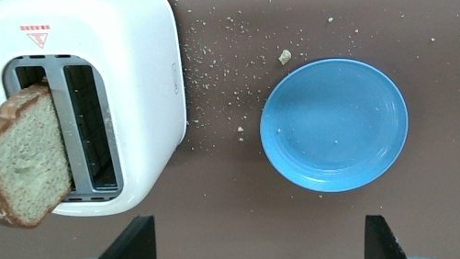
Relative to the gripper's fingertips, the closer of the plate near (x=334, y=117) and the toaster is the toaster.
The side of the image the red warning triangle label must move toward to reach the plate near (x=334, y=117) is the right.
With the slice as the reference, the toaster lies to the right in the picture.
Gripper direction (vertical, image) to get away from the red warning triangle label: down.
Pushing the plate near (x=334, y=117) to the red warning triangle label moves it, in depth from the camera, closer
